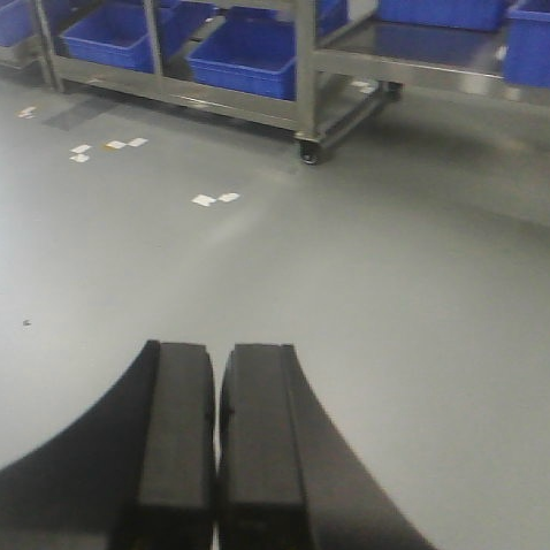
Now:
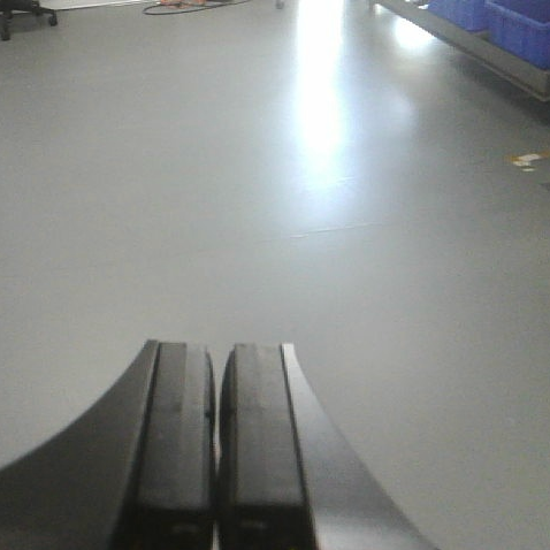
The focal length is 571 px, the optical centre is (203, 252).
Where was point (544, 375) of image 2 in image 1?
[381, 269]
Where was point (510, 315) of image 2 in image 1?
[349, 232]
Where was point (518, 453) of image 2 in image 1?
[369, 326]
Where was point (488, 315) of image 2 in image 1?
[333, 235]
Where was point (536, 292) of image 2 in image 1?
[367, 213]
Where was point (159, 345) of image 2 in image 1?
on the gripper
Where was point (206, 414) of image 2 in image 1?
on the gripper
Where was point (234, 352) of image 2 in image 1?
on the gripper
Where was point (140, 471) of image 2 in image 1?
on the gripper
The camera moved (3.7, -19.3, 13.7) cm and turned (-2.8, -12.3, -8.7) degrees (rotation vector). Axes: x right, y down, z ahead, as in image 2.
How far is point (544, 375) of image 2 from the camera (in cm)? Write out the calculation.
In image 1: (381, 269)
Lens distortion: small
With the camera's turn undone = (381, 269) rotated by (2.8, 12.3, 8.7) degrees = (524, 281)
Shift in y = 281 - 375 = -94 px
Pixels from centre = 281 - 252 = 29 px
Depth = (focal length * move down - pixels from centre * move ahead) / shift = (571 * (-19.3) - 29 * 13.7) / (-94) = (-11020.3 - 397.3) / (-94) = -11417.6 / (-94) = 121.5 cm
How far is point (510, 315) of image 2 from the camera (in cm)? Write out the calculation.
In image 1: (349, 232)
Lens distortion: small
With the camera's turn undone = (349, 232) rotated by (2.8, 12.3, 8.7) degrees = (493, 235)
Shift in y = 235 - 315 = -80 px
Pixels from centre = 235 - 252 = -17 px
Depth = (focal length * move down - pixels from centre * move ahead) / shift = (571 * (-19.3) - (-17) * 13.7) / (-80) = (-11020.3 - (-232.9)) / (-80) = -10787.4 / (-80) = 134.8 cm
